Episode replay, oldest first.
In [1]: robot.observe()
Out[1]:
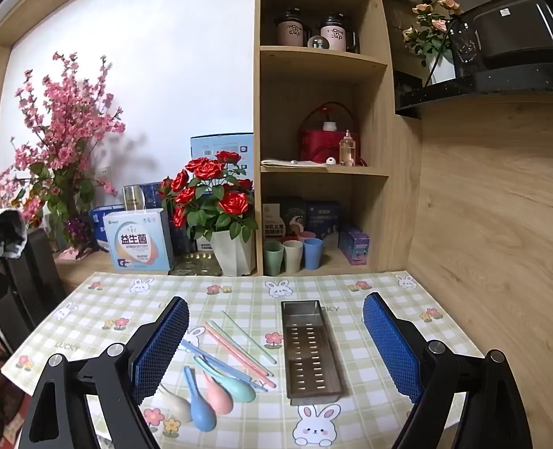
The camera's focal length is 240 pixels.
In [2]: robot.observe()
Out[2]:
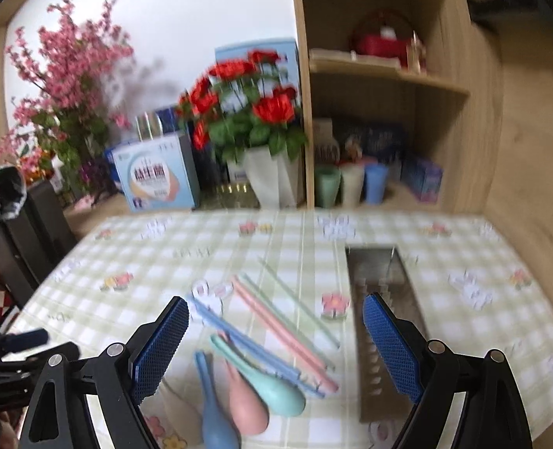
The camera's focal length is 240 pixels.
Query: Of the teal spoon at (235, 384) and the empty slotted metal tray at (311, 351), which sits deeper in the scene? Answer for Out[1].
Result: the empty slotted metal tray
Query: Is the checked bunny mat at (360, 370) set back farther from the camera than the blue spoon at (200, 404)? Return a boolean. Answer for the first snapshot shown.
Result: true
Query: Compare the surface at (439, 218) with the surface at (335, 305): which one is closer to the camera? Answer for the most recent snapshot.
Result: the surface at (335, 305)
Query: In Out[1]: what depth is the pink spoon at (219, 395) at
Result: 33.3 centimeters
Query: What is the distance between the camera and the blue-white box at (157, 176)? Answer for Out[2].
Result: 68.6 centimeters
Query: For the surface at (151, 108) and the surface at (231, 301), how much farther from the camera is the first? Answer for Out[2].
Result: 47.3 centimeters
